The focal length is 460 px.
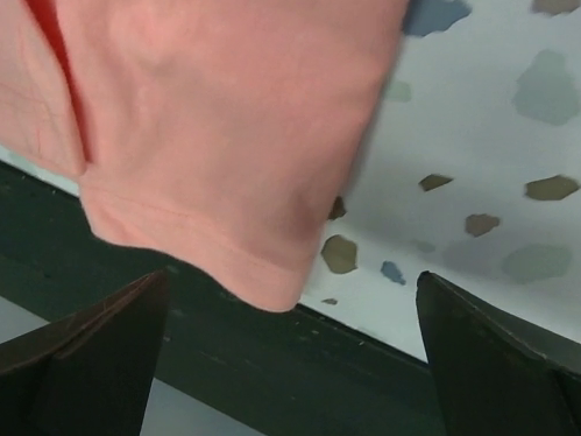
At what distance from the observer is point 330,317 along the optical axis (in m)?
0.195

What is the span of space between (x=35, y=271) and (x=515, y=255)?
0.238 meters

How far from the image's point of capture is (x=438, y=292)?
0.128m

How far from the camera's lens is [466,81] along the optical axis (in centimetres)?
12.1

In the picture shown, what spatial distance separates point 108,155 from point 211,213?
0.144 ft

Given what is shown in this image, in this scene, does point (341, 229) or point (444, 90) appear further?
point (341, 229)

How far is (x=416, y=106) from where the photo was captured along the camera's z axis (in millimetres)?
130

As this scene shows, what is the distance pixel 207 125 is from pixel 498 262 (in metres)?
0.106

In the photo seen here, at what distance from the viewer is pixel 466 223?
14.6 cm

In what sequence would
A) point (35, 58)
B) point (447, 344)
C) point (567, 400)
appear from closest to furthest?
point (567, 400) < point (447, 344) < point (35, 58)

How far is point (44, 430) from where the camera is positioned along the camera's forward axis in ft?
0.250

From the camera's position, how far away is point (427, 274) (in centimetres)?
14.2

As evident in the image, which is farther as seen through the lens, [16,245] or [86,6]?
[16,245]

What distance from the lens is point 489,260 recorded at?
5.90 inches

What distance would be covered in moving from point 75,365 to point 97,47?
0.107 metres

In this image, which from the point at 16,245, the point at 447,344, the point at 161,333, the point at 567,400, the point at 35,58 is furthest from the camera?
the point at 16,245

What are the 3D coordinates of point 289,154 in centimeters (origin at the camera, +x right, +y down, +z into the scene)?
(0.0, -2.0, 14.5)

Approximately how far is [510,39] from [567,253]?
0.224 feet

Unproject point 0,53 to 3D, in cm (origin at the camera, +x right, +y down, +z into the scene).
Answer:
(-11.1, -6.3, 17.7)

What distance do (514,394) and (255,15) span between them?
0.365 feet

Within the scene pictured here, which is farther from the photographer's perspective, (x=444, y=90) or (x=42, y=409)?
(x=444, y=90)

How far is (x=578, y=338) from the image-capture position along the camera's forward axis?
155 millimetres

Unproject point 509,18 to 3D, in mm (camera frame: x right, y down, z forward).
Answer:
(53, -48, 110)
